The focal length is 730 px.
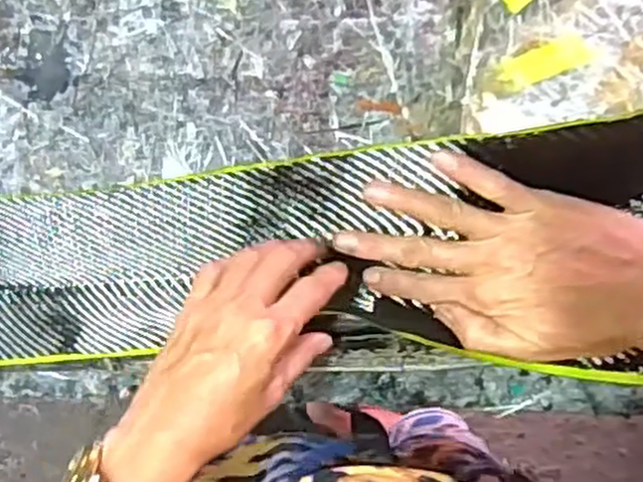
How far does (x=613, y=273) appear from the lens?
0.424m

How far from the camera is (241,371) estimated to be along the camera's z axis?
38.6 centimetres

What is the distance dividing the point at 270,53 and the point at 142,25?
0.105 m

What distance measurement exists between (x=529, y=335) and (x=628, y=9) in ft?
0.686

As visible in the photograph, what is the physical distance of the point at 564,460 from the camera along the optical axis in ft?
4.961

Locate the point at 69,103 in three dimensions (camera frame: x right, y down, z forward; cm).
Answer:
(-20.7, -11.2, 57.0)

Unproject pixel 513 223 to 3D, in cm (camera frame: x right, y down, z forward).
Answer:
(10.1, -0.8, 44.7)

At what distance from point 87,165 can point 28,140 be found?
5.4 cm

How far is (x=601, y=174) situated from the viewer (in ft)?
1.617

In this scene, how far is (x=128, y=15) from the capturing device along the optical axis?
1.895 ft

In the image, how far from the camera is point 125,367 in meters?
0.517

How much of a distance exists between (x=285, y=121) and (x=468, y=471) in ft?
1.078

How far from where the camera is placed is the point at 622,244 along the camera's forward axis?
0.430 meters

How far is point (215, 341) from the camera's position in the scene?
0.396 m

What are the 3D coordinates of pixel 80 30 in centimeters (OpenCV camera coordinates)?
(-19.5, -16.9, 57.0)

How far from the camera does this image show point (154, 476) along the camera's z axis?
366 millimetres

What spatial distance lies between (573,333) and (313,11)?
0.318 meters

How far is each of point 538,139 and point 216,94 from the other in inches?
9.31
